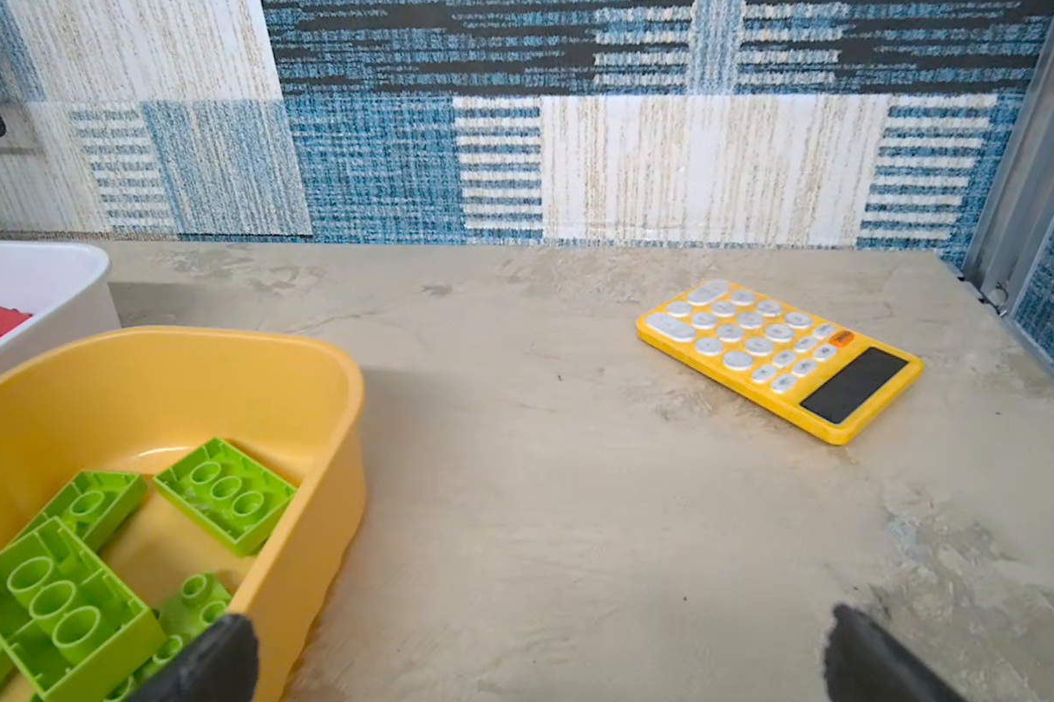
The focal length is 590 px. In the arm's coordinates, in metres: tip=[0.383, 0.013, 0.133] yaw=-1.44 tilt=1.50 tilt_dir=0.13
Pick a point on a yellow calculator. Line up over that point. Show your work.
Yellow calculator: at (782, 359)
Where the gripper would land: below the image
Offset right in the image ~ 0.133 m
Offset up in the image ~ 0.211 m
Image right, in the arm's axes = (cos(yaw), sin(yaw)) = (cos(-1.44), sin(-1.44)) = (0.130, -0.991)
Image up, in the arm's axes = (-sin(yaw), cos(yaw)) = (0.991, 0.130)
Move = offset right * image right + offset up * image up = 0.133 * (0.130, -0.991) + 0.211 * (0.991, 0.130) = (0.226, -0.104) m
New position = tip + move = (0.383, 0.013) + (0.226, -0.104) = (0.609, -0.091) m
Distance to move = sqrt(0.226**2 + (-0.104)**2) = 0.249 m
Lined up already (within 0.02 m)? 0.249 >= 0.02, so no
